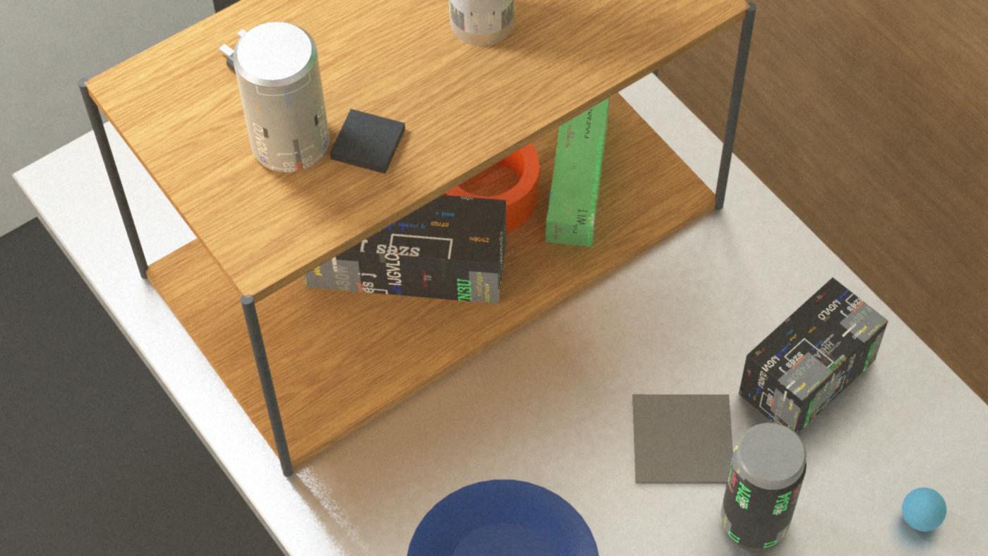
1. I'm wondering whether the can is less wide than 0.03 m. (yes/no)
No
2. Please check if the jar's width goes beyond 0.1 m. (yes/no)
No
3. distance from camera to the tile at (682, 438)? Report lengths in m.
1.72 m
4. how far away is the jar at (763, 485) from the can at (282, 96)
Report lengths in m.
0.53 m
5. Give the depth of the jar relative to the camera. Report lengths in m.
1.56 m
